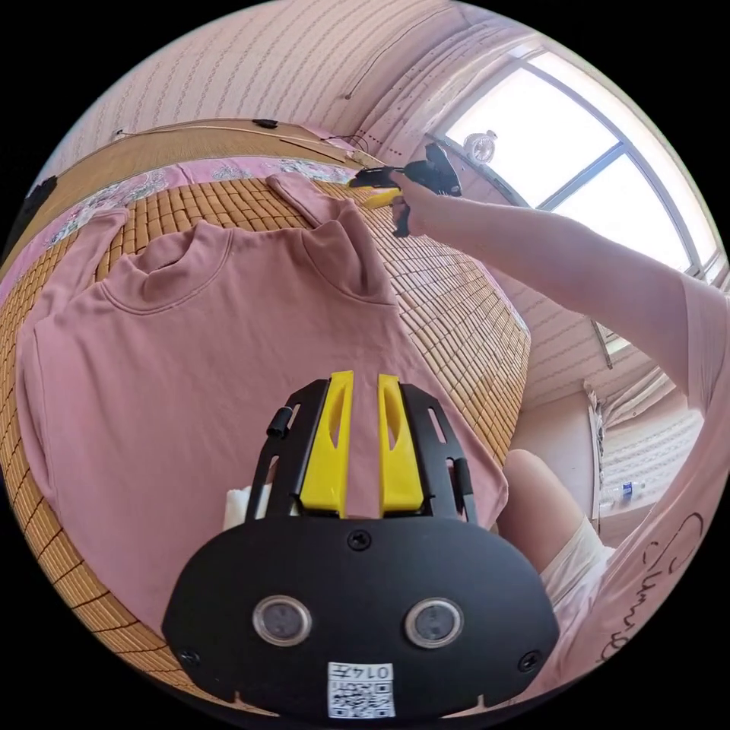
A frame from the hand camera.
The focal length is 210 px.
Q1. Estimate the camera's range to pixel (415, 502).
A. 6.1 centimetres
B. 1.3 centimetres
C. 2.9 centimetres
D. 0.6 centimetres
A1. A

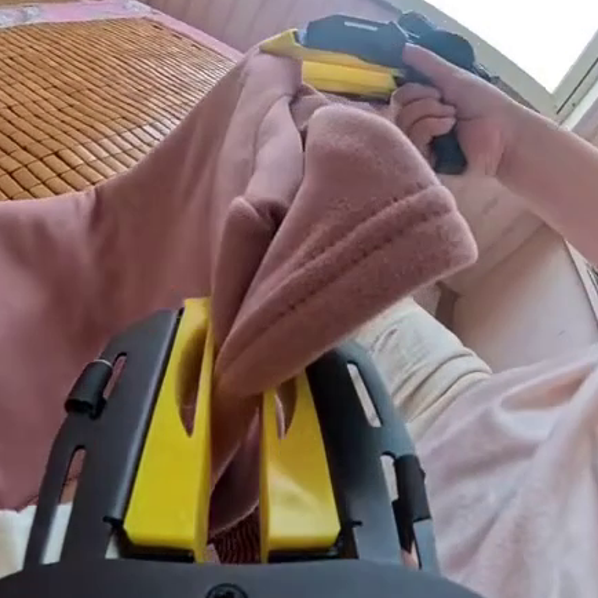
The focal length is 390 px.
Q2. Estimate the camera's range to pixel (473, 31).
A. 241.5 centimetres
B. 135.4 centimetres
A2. B

